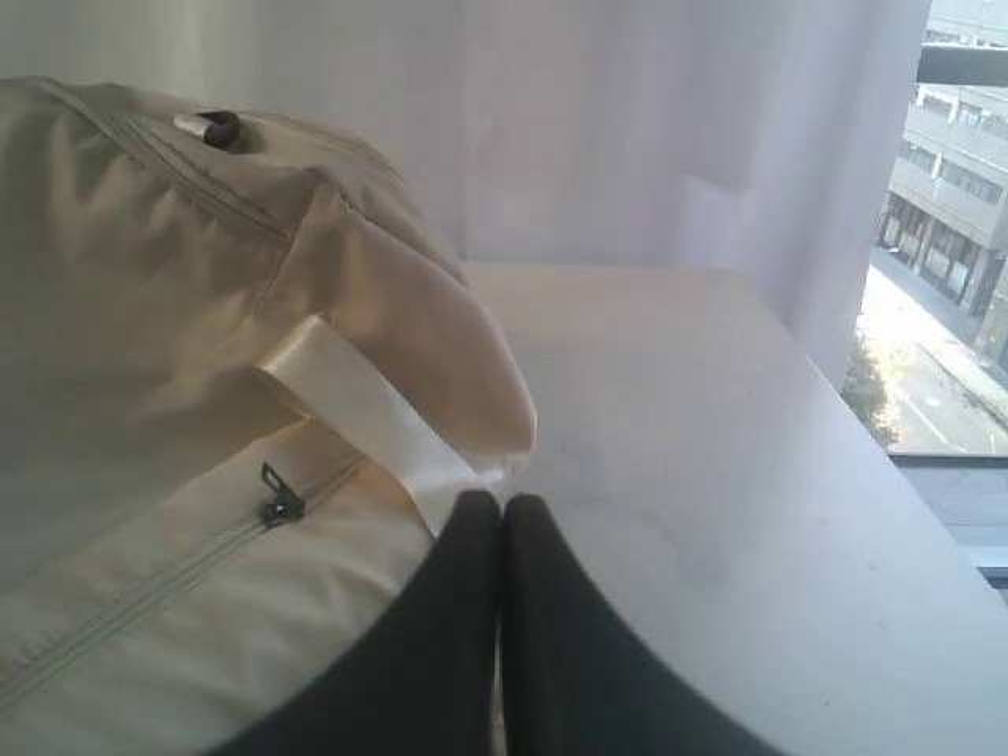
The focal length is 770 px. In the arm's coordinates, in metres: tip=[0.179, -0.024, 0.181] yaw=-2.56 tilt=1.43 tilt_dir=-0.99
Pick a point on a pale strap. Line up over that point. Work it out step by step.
Pale strap: pixel (370, 413)
Going straight down, the gripper lands: below the picture
Offset right in the picture ≈ -0.054 m
Offset up in the picture ≈ 0.190 m
Picture right, in the arm's axes = (cos(yaw), sin(yaw)) = (cos(-2.56), sin(-2.56)) = (-0.836, -0.549)
Picture up, in the arm's axes = (-sin(yaw), cos(yaw)) = (0.549, -0.836)
Move = offset right × picture right + offset up × picture up = -0.054 × (-0.836, -0.549) + 0.190 × (0.549, -0.836) = (0.149, -0.129) m
Target = tip + move = (0.179, -0.024) + (0.149, -0.129) = (0.328, -0.153) m
Distance to move = √(0.149² + (-0.129)²) = 0.197 m
Already lined up (within 0.02 m)? 0.197 ≥ 0.02, so no
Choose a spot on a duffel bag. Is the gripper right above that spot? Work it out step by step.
Duffel bag: pixel (175, 315)
Going straight down, the gripper lands: below the picture
Offset right in the picture ≈ -0.154 m
Offset up in the picture ≈ 0.246 m
Picture right, in the arm's axes = (cos(yaw), sin(yaw)) = (cos(-2.56), sin(-2.56)) = (-0.836, -0.549)
Picture up, in the arm's axes = (-sin(yaw), cos(yaw)) = (0.549, -0.836)
Move = offset right × picture right + offset up × picture up = -0.154 × (-0.836, -0.549) + 0.246 × (0.549, -0.836) = (0.264, -0.121) m
Target = tip + move = (0.179, -0.024) + (0.264, -0.121) = (0.443, -0.145) m
Distance to move = √(0.264² + (-0.121)²) = 0.290 m
Lined up (within 0.02 m)? 0.290 ≥ 0.02, so no
